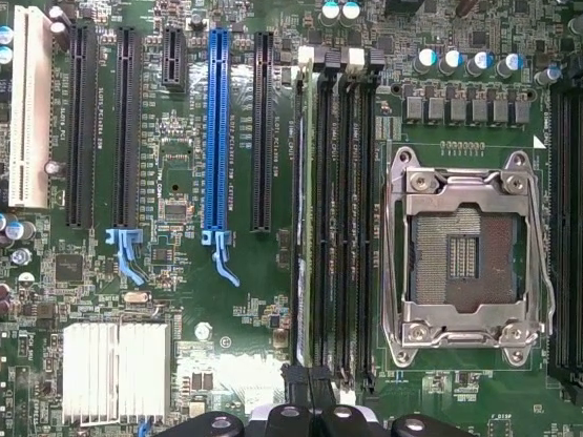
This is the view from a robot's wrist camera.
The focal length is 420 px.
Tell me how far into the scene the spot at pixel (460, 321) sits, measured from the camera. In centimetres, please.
19.1 centimetres.
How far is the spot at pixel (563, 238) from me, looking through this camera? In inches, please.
7.8 inches.
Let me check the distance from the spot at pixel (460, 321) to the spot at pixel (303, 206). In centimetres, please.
9.0 centimetres.
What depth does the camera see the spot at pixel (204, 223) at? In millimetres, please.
182 millimetres.
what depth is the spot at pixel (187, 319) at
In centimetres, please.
18.8 centimetres.
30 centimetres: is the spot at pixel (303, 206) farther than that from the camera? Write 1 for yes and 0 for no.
0
